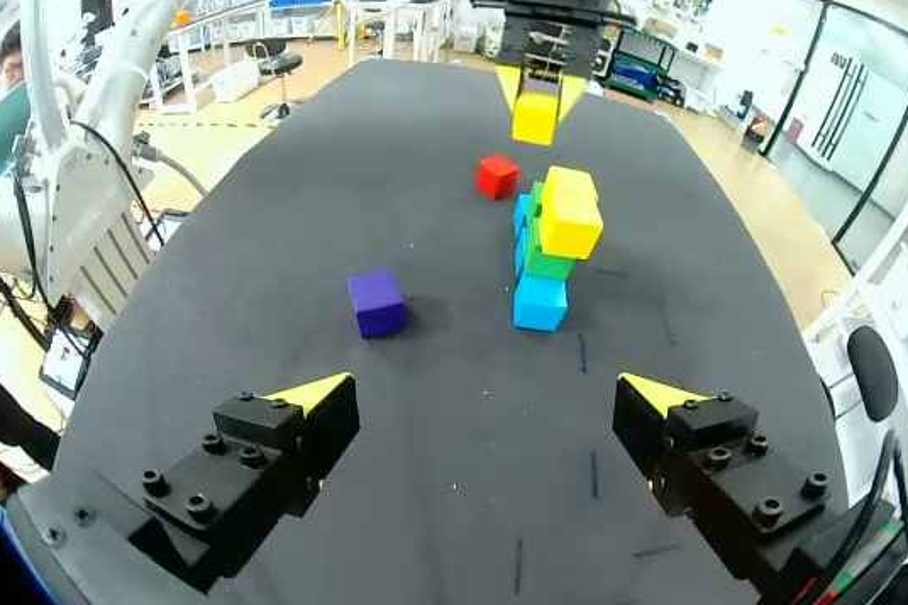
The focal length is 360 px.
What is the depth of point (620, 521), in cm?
15.8
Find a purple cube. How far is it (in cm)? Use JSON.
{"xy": [376, 295], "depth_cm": 21.1}
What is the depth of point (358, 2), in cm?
162.7
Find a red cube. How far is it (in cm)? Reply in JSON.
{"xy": [497, 173], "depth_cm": 34.1}
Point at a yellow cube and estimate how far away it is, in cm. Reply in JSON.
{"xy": [573, 224], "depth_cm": 20.5}
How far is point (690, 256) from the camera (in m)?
0.351
